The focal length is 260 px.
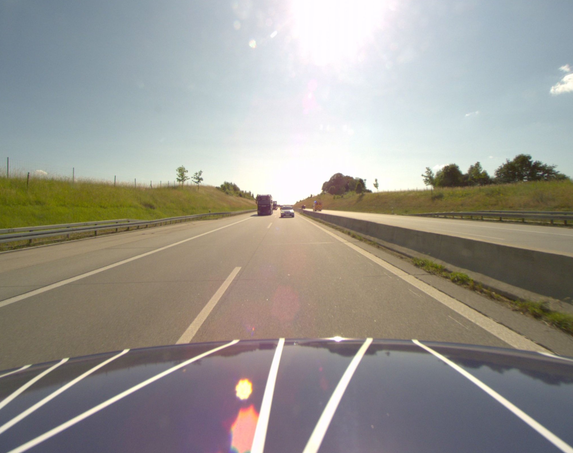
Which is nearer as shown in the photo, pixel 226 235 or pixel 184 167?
pixel 226 235

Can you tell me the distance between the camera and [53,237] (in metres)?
12.3

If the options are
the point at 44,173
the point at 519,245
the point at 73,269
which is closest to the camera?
the point at 73,269

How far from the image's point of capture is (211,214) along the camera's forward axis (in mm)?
37523

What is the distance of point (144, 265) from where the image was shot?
7884 mm

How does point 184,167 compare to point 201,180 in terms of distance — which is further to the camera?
point 201,180

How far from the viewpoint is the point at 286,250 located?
31.7 feet

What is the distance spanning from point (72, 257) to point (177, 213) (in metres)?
23.0

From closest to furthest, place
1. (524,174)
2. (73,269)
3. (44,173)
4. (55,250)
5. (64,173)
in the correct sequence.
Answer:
(73,269), (55,250), (44,173), (64,173), (524,174)

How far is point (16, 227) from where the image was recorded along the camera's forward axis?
1285cm

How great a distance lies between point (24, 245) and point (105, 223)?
14.9 ft

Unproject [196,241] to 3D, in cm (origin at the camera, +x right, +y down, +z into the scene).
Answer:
(-462, 72, 1321)

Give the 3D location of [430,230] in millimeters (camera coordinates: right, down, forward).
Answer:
(9052, 203, 16569)

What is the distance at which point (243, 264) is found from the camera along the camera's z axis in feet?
25.1

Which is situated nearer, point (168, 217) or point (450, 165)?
point (168, 217)

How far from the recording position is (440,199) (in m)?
38.9

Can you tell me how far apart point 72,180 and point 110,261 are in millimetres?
17351

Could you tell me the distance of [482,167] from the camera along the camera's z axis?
32788mm

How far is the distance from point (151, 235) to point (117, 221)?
9.00ft

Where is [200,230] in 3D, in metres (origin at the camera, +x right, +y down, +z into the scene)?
(-6.43, 0.24, 19.18)

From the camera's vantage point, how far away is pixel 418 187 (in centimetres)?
5849

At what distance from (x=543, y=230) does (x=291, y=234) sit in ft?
47.0

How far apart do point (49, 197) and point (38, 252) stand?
8.28m
